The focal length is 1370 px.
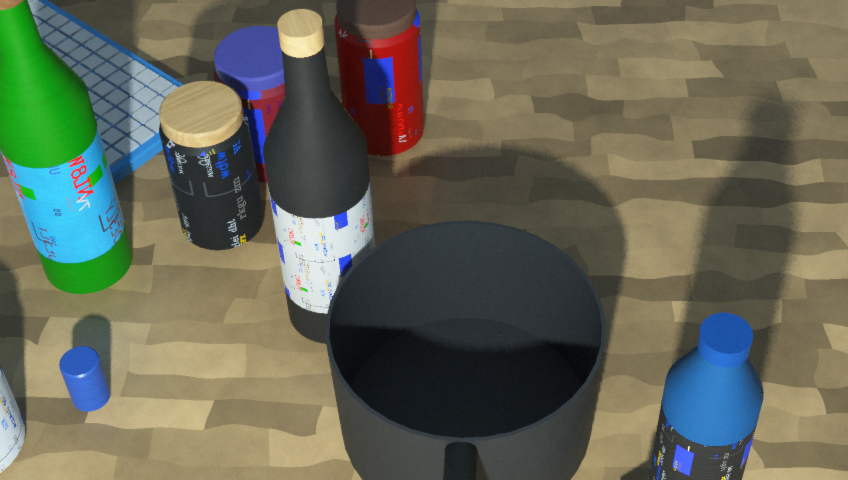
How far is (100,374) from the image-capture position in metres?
1.056

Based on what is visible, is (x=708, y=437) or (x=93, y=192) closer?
(x=708, y=437)

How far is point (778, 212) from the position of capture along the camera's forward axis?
47.09 inches

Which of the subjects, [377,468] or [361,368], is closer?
[377,468]

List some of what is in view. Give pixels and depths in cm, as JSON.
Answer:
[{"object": "bottle", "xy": [315, 178], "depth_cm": 97.3}]

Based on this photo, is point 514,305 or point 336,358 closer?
point 336,358

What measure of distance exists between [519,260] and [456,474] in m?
0.223

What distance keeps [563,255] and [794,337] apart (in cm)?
22.4

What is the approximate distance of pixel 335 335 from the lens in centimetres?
100.7

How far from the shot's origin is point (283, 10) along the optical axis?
140.2cm

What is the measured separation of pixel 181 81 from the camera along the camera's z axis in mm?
1333

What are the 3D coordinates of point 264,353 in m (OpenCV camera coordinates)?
(-0.129, 0.092, 1.109)

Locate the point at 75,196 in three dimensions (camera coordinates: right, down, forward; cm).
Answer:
(-27.3, -3.4, 107.5)

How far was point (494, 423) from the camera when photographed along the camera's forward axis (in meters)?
1.052

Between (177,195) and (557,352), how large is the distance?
341mm

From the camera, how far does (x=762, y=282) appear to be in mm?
1144

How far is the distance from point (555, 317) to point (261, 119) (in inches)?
12.17

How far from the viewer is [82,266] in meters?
1.131
